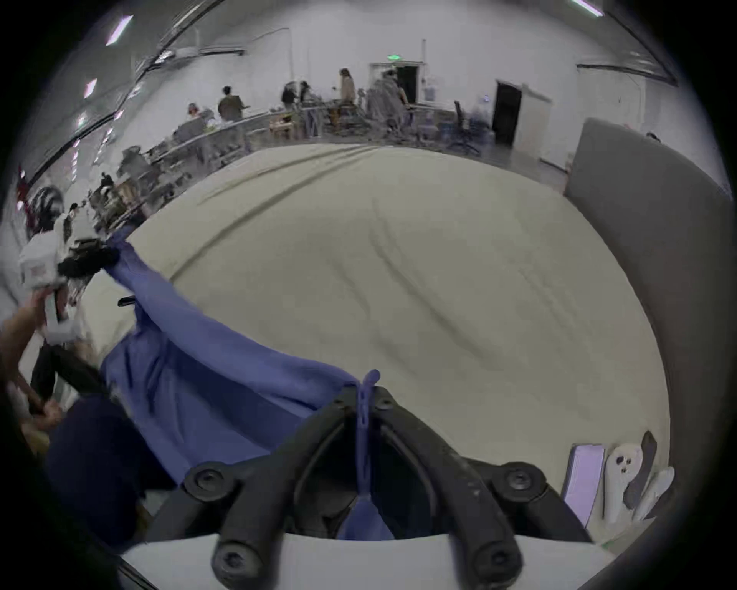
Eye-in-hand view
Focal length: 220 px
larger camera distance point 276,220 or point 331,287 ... point 276,220
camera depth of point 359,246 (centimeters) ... 39.6
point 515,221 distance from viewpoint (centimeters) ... 50.3
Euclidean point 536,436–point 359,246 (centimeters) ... 40.8
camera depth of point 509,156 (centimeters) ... 390.7
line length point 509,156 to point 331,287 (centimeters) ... 606.0
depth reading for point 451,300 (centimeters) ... 31.5
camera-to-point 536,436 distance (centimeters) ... 17.7
